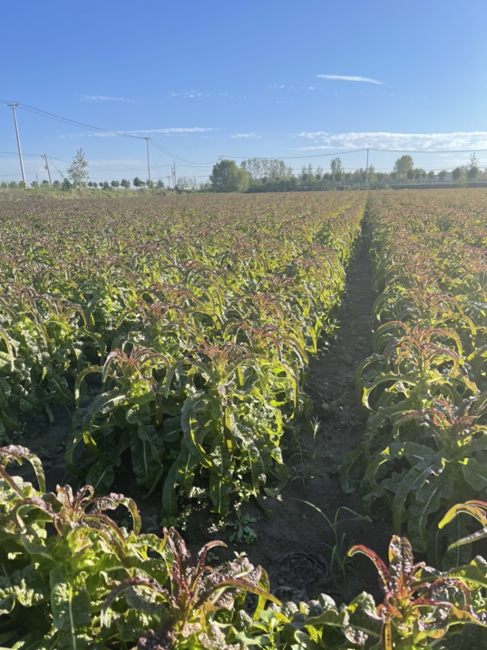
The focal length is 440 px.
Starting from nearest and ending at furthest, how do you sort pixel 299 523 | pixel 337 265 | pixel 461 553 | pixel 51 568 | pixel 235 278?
pixel 51 568
pixel 461 553
pixel 299 523
pixel 235 278
pixel 337 265

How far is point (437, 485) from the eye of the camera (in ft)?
8.30

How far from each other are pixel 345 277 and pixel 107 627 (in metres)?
9.37

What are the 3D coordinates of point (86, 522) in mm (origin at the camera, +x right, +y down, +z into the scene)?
(-601, 756, 1665)

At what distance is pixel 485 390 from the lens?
3.88 metres

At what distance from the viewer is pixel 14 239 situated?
11.2m

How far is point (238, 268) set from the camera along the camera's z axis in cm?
702

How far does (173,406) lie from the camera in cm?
327

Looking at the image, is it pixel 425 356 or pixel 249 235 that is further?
pixel 249 235

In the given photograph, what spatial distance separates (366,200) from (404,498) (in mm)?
35533

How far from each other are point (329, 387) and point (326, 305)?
6.29 ft

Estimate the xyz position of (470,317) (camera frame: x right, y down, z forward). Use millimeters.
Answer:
(2534, -88, 4871)

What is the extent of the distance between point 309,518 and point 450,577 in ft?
5.68

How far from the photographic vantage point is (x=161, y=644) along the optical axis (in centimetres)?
139

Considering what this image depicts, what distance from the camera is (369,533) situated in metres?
2.96

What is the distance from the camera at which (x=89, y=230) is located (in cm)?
1330

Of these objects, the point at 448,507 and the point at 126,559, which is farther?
the point at 448,507

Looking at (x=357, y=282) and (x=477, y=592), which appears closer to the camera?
(x=477, y=592)

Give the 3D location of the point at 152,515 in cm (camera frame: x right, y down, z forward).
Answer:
(-65, 135, 310)

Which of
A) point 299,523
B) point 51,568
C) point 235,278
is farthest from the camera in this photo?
point 235,278

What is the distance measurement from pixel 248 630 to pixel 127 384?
1.76m

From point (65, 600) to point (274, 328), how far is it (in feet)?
7.83

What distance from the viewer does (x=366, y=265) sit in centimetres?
1264
